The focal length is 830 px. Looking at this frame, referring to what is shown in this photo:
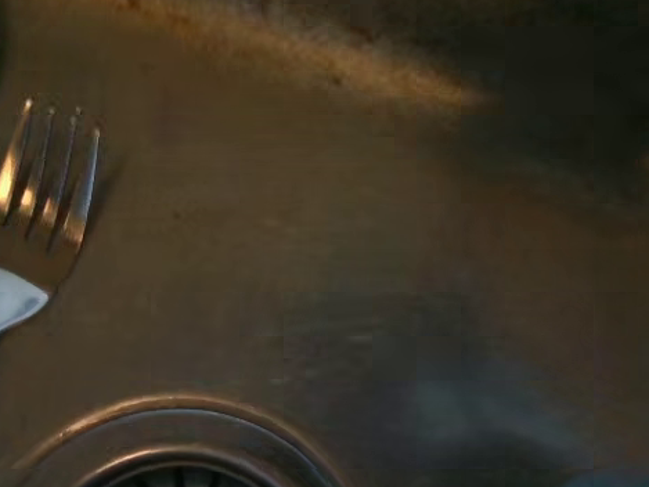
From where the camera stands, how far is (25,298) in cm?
25.7

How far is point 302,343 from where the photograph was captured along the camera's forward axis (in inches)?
10.25

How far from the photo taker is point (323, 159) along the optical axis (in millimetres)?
268

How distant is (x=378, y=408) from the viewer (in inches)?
10.19

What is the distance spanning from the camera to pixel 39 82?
10.51 inches

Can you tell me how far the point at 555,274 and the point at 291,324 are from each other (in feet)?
0.285

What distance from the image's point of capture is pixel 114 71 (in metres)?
0.269

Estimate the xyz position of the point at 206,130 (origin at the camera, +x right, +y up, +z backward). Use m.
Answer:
(-0.038, 0.036, -0.268)

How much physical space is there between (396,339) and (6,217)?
0.127 metres

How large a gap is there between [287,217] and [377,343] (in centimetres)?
4.9

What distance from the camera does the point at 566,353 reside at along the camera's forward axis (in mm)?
263

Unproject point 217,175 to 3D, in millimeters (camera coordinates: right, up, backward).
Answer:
(-34, 22, -266)

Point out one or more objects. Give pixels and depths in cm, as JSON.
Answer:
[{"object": "steel fork", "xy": [6, 263], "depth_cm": 25.8}]

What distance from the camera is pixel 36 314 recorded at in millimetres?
258

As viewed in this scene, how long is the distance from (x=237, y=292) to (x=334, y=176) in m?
0.049
